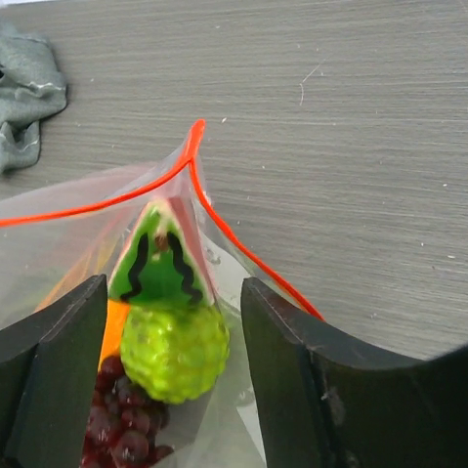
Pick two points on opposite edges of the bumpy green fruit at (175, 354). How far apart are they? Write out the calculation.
Real span ~ 6.9 cm
Edges: (120, 354), (227, 355)
Span in pixels = sqrt((227 - 120)**2 + (355 - 354)**2) = 107 px
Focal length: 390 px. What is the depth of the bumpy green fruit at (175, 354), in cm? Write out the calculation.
Depth = focal length * real span / span in pixels = 390 * 6.9 / 107 = 25.1 cm
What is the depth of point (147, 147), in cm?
43.2
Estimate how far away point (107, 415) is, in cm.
23.2
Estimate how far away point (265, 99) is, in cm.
40.9
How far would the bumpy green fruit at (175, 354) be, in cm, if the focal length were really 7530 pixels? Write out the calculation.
Depth = focal length * real span / span in pixels = 7530 * 6.9 / 107 = 485.6 cm
